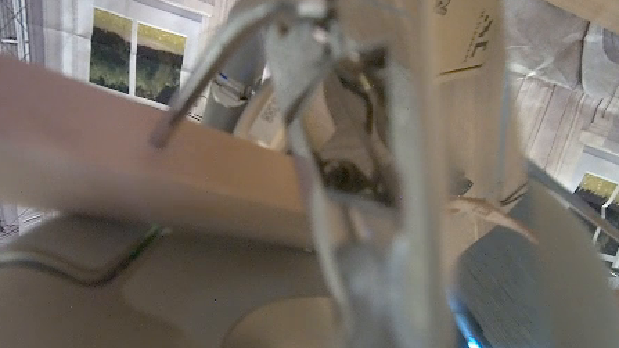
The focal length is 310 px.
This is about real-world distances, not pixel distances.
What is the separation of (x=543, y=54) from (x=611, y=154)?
8.32 inches

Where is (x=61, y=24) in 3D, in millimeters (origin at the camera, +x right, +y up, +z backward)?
(-432, 241, -503)

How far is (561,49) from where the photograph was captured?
1.702ft

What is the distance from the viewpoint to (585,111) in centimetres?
54.3

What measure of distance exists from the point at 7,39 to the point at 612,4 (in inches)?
36.54

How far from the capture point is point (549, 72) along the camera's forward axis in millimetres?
522

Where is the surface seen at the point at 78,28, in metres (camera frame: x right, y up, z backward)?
(-0.405, 0.235, -0.508)

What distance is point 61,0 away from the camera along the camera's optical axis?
48.7cm

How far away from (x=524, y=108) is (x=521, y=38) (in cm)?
10.3

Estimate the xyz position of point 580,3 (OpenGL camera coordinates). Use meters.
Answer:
(0.388, 0.227, -0.465)

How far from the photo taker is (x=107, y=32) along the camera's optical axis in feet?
1.671

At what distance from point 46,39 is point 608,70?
95.3 cm

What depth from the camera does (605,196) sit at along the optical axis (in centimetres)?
58.9

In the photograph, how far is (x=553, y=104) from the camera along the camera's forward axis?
20.90 inches

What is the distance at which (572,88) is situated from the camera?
1.747ft

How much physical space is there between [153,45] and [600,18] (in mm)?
711

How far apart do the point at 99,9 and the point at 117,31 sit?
0.134ft

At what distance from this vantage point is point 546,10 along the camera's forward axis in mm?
504
